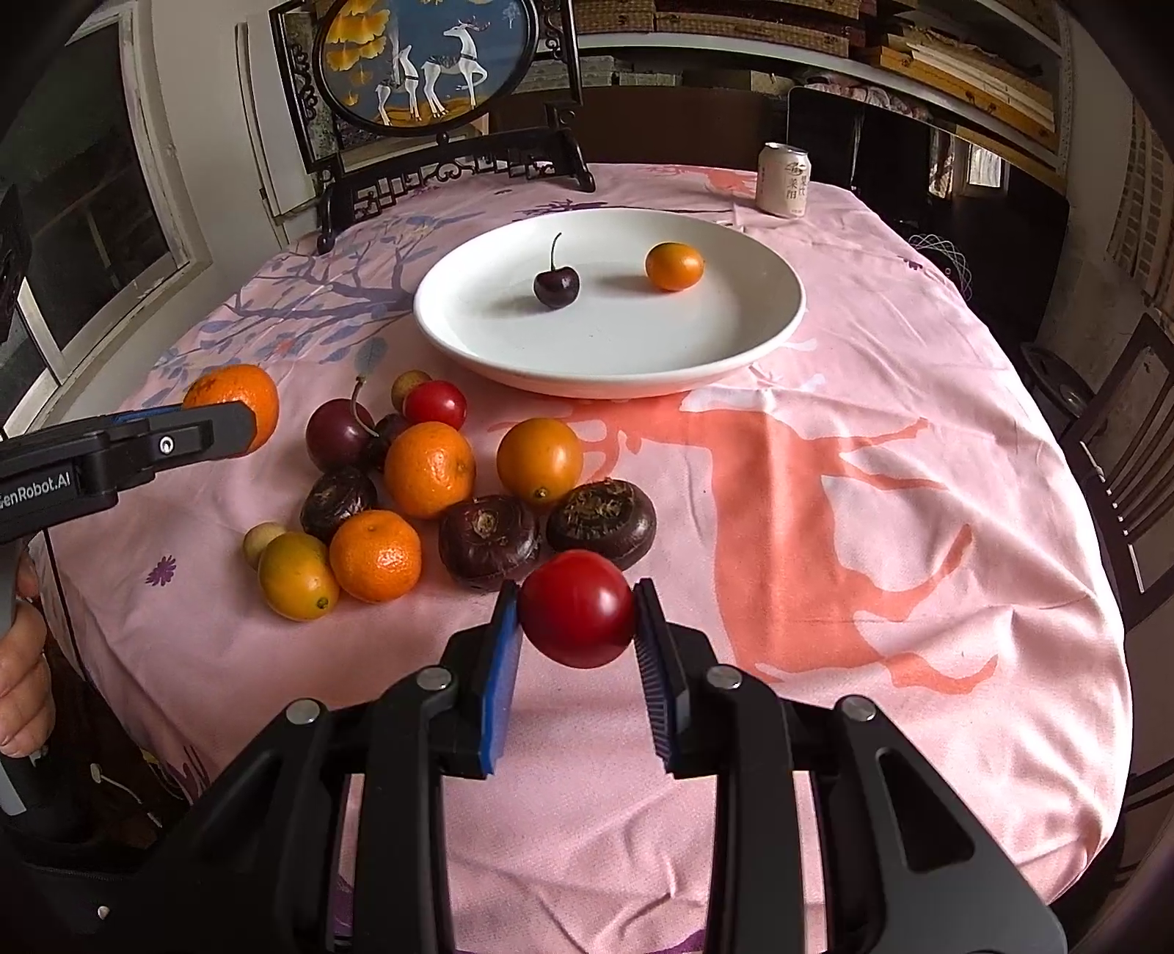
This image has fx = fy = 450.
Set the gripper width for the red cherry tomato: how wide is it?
It's about 29 millimeters across.
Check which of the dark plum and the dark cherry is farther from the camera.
Looks like the dark cherry.
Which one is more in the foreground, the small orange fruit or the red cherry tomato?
It looks like the red cherry tomato is nearer.
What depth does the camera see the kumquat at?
The depth is 147 millimeters.
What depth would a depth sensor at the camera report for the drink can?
Close to 400 millimeters.
